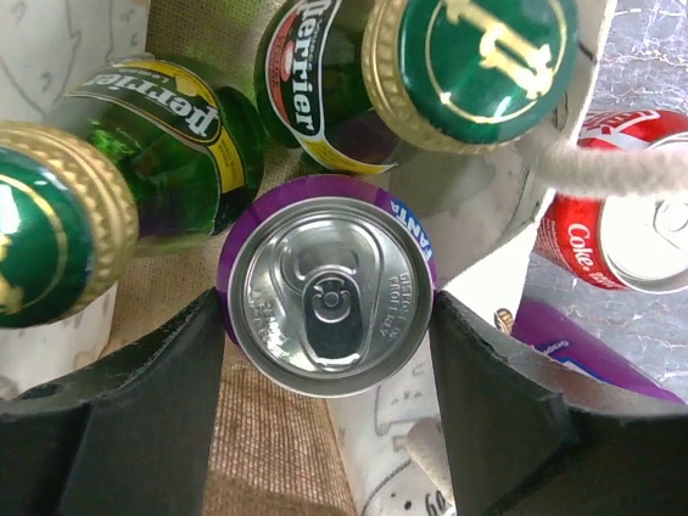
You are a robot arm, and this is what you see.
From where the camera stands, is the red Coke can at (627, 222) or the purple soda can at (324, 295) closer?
the purple soda can

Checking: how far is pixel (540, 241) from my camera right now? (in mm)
183 millimeters

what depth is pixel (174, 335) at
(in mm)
104 millimeters

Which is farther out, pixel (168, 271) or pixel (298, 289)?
pixel (168, 271)

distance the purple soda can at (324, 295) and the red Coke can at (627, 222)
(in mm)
103 millimeters

